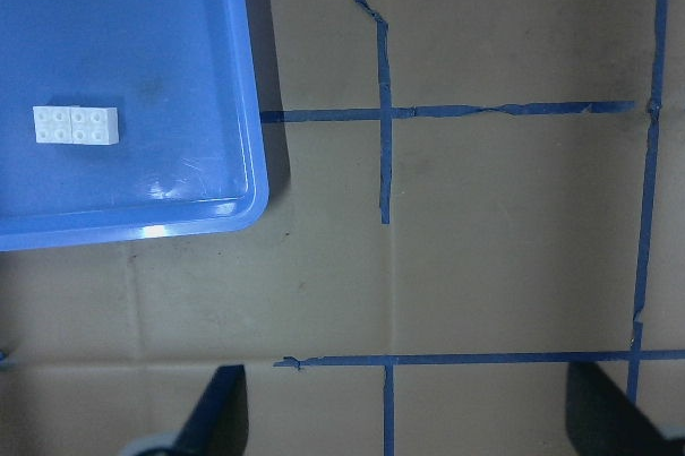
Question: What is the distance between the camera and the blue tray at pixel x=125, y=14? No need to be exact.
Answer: 46 centimeters

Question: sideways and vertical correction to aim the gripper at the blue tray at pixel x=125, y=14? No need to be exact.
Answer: left by 22 centimeters, up by 18 centimeters

